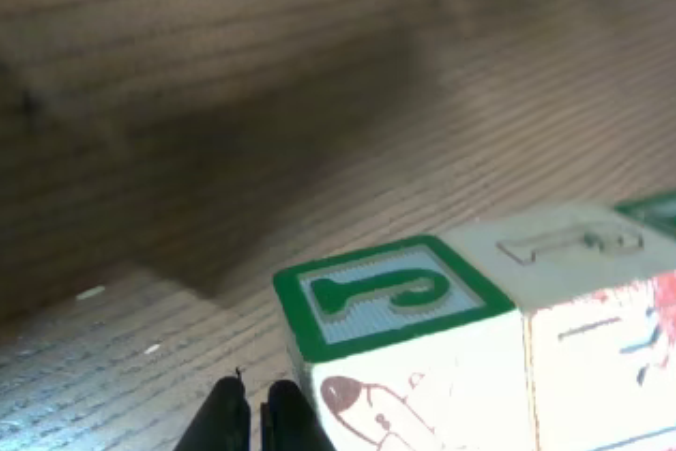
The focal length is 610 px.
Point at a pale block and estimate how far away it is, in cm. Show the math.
Position in the image: (407, 347)
Opposite edges: (317, 406), (523, 349)
Apparent size = sqrt((523 - 317)**2 + (406 - 349)**2) = 214 px
Real size ~ 2.9 cm
Distance = focal length * real size / apparent size = 610 * 2.9 / 214 = 8.3 cm
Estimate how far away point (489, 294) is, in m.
0.086
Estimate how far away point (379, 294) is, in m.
0.089
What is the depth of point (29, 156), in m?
0.105
